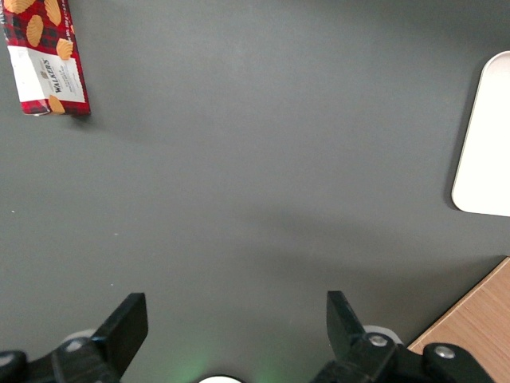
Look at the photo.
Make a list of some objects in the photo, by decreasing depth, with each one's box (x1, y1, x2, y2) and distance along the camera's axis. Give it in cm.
white tray: [452, 52, 510, 216], 53.4 cm
red cookie package: [0, 0, 90, 116], 46.7 cm

